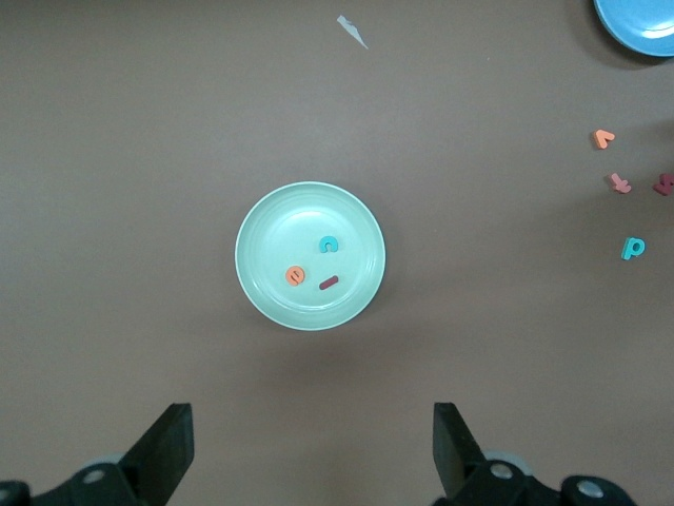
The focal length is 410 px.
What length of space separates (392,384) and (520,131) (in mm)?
391

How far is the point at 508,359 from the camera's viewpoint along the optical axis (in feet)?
1.914

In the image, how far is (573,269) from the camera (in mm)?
569

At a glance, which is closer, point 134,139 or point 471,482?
point 471,482

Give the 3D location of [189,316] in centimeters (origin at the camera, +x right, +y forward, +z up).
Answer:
(-21.1, 56.8, -8.2)

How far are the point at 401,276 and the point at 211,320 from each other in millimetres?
272

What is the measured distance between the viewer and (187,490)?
0.600m

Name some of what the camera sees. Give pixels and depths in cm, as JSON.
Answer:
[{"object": "green plate", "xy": [264, 227], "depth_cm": 54.4}]

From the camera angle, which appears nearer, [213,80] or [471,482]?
[471,482]

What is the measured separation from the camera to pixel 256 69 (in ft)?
1.731

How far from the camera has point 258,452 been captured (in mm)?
595

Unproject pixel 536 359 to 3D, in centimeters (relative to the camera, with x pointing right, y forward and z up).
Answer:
(28.3, 58.4, -14.7)

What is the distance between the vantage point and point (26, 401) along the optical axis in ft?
1.899

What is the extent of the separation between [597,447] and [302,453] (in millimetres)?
439

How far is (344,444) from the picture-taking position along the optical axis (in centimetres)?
59.5

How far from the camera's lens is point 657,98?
1.776 ft

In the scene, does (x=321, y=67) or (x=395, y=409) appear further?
(x=395, y=409)

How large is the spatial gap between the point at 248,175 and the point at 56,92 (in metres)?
0.269
